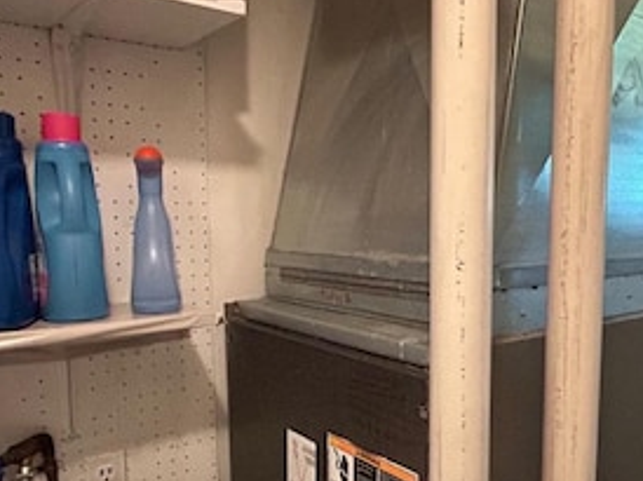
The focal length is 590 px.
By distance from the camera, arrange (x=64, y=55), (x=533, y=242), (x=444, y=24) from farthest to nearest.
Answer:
(x=64, y=55), (x=533, y=242), (x=444, y=24)

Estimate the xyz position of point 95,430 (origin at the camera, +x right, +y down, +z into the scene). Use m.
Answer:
(-0.41, 0.36, 1.07)

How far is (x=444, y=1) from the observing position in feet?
2.14

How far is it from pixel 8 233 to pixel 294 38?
2.37 feet

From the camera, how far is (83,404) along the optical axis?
41.8 inches

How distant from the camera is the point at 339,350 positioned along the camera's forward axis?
0.82 m

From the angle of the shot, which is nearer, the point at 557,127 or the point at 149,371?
the point at 557,127

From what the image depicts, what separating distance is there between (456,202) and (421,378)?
213 millimetres

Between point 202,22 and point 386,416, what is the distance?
2.27ft

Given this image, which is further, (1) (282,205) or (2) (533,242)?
(1) (282,205)

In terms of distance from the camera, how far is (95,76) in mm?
1081

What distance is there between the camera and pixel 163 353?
1139mm

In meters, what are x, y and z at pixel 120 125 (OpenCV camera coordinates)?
(-0.35, -0.19, 1.10)

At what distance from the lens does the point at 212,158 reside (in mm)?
1200

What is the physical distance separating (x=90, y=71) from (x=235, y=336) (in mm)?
526

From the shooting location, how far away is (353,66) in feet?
3.61

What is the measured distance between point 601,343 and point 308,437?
1.46 ft

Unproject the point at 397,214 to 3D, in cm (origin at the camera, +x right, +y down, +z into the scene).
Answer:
(12, -3, 89)

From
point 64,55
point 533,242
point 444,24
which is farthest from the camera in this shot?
point 64,55

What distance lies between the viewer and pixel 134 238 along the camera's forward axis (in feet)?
3.37

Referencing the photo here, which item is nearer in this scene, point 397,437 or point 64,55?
point 397,437

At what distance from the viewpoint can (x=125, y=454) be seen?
1098mm

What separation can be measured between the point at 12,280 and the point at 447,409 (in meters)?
0.62
